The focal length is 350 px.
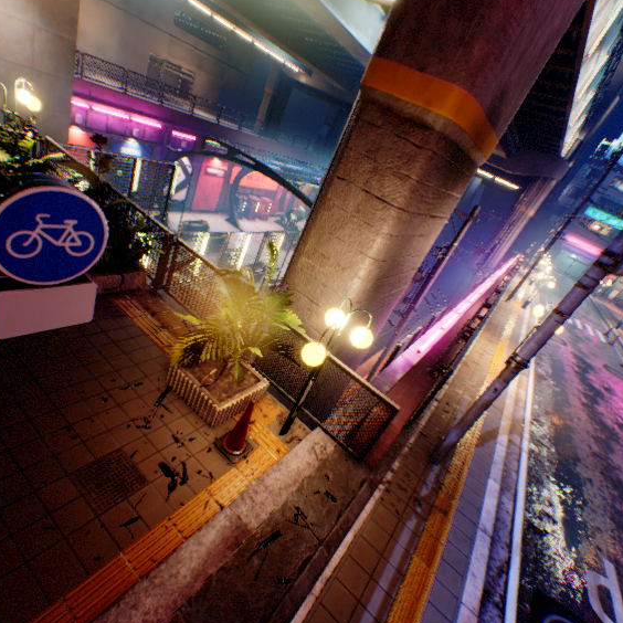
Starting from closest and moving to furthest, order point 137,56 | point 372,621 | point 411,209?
1. point 372,621
2. point 411,209
3. point 137,56

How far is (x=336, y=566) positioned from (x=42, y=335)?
500 cm

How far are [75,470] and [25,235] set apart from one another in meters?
3.06

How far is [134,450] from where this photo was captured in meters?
4.12

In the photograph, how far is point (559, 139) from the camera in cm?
2376

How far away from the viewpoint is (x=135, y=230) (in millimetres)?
6314

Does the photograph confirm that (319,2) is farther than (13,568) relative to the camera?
Yes

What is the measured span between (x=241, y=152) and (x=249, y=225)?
42.2 ft

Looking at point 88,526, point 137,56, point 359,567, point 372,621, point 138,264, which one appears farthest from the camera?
point 137,56

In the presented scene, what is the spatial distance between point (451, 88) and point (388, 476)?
5487mm

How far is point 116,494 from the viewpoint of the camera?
364 cm

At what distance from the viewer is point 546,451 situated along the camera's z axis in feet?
28.6

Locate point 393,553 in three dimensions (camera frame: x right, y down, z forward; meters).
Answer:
(1.07, 3.16, 4.54)

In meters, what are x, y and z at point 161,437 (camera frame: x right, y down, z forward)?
(-1.89, 1.60, 4.40)

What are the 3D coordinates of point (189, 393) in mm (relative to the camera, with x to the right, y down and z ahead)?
(-1702, 1151, 4870)

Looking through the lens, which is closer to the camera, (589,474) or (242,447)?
(242,447)

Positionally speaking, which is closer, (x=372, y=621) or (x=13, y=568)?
(x=13, y=568)

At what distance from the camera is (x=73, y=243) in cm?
190

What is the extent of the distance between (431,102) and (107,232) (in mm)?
4167

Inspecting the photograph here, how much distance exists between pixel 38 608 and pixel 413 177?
19.3 feet

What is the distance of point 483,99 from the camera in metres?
4.65

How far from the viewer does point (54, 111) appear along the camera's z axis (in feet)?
50.7

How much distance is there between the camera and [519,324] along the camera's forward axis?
57.4 ft
